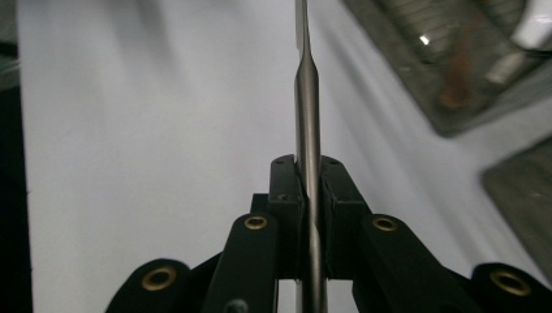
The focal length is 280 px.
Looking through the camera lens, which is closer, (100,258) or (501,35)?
(501,35)

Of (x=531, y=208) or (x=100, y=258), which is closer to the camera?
(x=531, y=208)

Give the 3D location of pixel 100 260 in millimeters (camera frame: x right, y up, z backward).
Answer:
(-101, -60, -163)

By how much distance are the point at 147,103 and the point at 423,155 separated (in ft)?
0.623

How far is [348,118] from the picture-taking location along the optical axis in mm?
189

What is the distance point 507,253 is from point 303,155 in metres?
0.137

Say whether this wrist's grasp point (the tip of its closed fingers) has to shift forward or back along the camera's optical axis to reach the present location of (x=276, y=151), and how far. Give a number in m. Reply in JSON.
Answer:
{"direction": "forward", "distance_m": 0.070}

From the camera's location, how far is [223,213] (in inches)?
6.66

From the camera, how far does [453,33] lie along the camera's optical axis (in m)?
0.138

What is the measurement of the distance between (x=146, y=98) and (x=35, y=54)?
4.41 inches

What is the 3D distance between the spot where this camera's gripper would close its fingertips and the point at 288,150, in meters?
0.070

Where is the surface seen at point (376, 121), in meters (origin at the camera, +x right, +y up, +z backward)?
(0.067, 0.023, -0.186)

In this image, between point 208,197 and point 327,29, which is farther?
point 327,29

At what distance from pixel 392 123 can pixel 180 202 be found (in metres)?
0.145

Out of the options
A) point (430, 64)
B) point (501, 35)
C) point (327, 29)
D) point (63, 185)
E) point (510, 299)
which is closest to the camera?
point (510, 299)

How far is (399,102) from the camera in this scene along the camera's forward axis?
19.1 centimetres

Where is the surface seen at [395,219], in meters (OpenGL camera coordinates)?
(0.030, -0.016, -0.072)

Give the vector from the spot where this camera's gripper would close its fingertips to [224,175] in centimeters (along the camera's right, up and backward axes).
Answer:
(-4.1, -0.5, -6.6)

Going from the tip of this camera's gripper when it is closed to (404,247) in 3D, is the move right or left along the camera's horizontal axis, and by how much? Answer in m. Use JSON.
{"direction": "right", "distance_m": 0.019}

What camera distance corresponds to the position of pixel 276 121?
0.626 ft

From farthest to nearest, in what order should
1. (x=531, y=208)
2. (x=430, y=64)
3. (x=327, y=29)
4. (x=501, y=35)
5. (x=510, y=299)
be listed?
(x=327, y=29)
(x=430, y=64)
(x=531, y=208)
(x=501, y=35)
(x=510, y=299)

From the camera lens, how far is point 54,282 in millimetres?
160

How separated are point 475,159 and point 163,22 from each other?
0.251 meters

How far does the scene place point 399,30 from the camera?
17.6 cm

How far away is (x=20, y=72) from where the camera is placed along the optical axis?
224 mm

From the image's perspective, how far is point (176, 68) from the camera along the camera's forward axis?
214 millimetres

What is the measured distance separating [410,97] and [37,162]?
0.844 feet
